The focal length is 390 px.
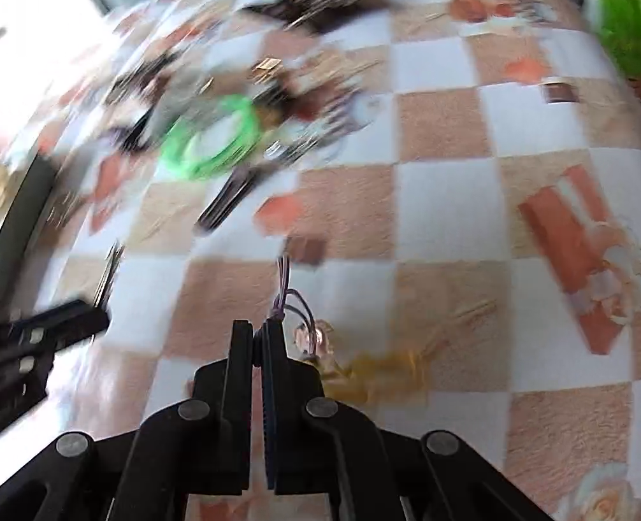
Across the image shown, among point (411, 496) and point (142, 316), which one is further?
point (142, 316)

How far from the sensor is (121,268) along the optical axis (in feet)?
0.83

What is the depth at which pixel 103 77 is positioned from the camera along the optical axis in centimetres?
41.8

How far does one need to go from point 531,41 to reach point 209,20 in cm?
37.2

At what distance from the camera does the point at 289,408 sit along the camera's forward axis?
84 mm

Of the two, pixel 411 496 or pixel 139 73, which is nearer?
pixel 411 496

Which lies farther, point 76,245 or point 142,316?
point 76,245

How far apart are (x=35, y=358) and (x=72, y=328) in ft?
0.11

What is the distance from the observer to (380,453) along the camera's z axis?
0.07m

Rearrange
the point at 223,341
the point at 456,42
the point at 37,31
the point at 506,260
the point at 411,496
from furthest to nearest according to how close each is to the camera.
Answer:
the point at 37,31
the point at 456,42
the point at 223,341
the point at 506,260
the point at 411,496

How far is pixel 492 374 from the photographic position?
16.3cm

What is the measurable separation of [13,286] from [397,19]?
432 mm

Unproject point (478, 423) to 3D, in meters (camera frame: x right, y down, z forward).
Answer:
(0.073, 0.072, 0.154)

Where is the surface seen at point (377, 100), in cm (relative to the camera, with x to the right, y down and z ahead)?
(4.3, -11.1, 26.0)

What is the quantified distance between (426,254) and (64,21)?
870 millimetres

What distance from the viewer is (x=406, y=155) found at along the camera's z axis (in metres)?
0.23

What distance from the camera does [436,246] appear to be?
20.0cm

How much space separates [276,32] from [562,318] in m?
0.35

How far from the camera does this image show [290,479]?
7.1cm

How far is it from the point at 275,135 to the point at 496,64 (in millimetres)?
176

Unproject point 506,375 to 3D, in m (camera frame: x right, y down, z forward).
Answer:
(0.087, 0.053, 0.160)

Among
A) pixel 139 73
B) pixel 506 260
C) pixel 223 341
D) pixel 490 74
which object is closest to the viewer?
pixel 506 260

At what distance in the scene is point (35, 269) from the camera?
280mm
